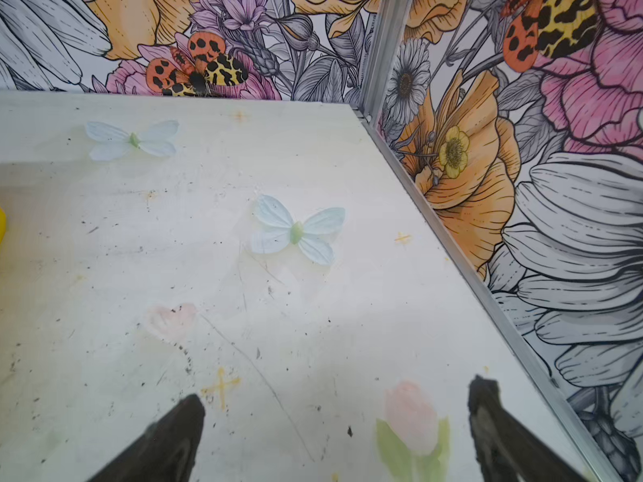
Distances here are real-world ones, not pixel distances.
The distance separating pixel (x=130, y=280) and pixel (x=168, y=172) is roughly 13.2 cm.
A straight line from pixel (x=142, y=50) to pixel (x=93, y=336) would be 41.7 cm long.
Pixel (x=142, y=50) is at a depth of 43.2 cm.
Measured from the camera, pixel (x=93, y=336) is 20.1 cm away.
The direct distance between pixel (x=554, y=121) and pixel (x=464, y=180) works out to 12.0 cm.
